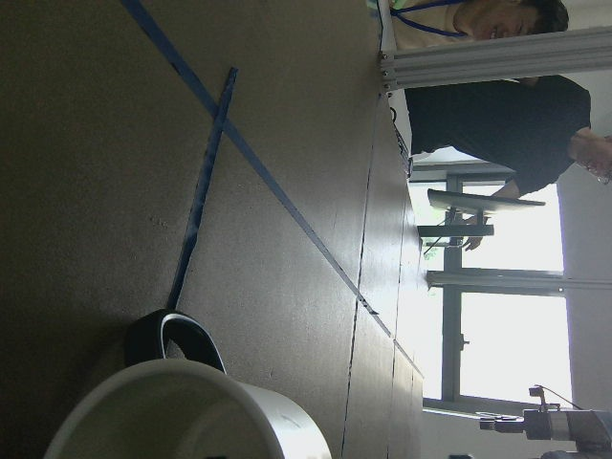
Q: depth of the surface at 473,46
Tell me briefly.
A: 0.683 metres, roughly.
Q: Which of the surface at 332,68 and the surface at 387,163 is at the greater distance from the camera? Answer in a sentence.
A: The surface at 387,163 is further.
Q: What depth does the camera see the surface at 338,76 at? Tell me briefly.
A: 0.517 metres, roughly.
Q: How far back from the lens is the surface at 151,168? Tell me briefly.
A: About 0.212 metres.
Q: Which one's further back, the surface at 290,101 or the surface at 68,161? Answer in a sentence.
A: The surface at 290,101 is further.
